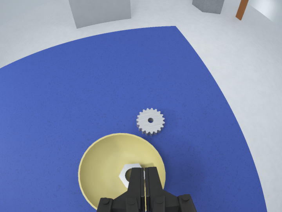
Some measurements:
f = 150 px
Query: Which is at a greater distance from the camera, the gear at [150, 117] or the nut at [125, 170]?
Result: gear
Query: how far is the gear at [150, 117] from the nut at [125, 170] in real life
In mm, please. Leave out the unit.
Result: 111
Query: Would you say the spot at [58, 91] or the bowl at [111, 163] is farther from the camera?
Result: spot at [58, 91]
